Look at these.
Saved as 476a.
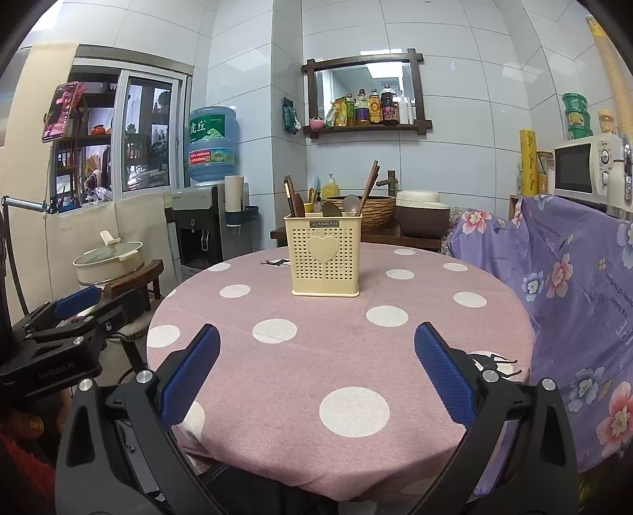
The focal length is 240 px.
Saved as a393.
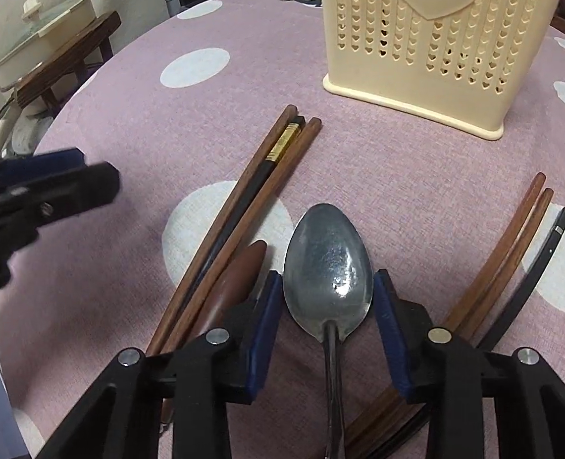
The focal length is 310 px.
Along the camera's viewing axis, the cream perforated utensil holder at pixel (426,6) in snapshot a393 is 11.2cm out.
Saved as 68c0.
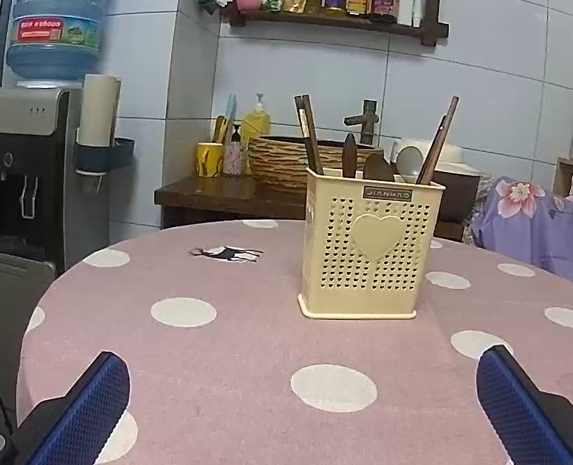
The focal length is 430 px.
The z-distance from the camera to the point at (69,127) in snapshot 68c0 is 88.7cm.
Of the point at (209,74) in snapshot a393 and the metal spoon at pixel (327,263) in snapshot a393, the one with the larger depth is the point at (209,74) in snapshot a393.
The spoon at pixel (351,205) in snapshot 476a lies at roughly 47.1cm from the camera.
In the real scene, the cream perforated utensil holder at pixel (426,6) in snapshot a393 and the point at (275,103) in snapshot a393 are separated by 11.9cm, point to point.
